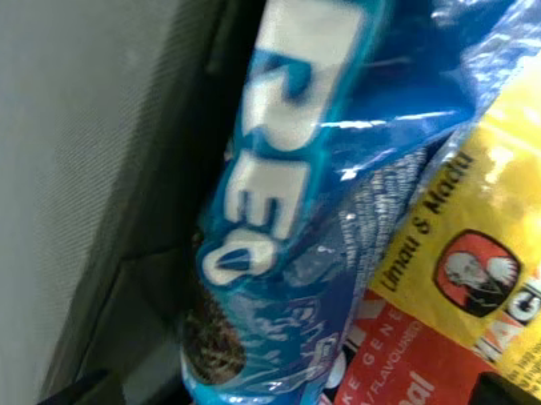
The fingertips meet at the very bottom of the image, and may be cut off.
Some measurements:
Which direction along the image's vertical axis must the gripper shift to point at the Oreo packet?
Up
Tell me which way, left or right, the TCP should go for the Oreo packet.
Right
